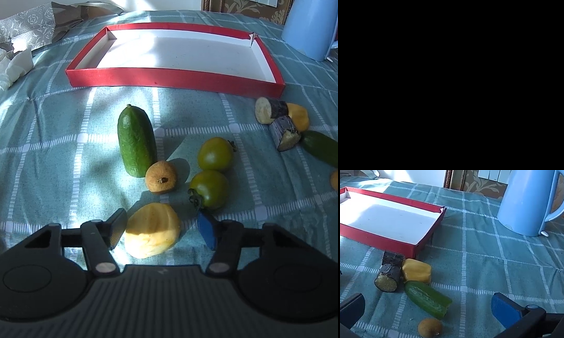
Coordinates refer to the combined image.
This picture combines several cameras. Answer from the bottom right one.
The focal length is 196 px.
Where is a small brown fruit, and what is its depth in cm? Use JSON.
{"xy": [430, 328], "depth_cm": 22.7}
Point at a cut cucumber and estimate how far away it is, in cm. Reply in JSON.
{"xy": [428, 301], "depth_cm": 25.7}
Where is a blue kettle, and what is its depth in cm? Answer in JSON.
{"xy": [532, 194], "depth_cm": 45.6}
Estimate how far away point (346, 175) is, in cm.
75.6
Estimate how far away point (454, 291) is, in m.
0.31
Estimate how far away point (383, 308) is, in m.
0.26
